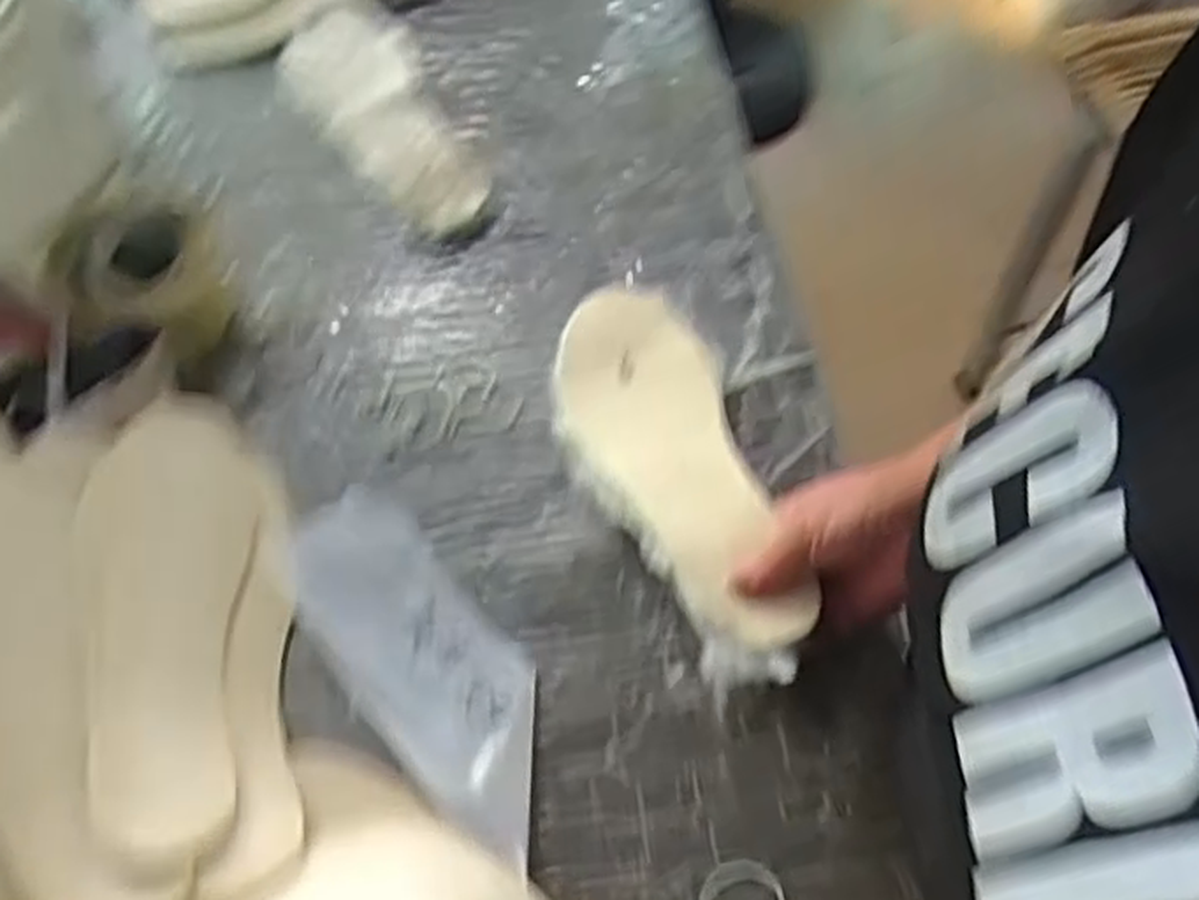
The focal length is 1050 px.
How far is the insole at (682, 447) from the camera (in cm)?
62.0
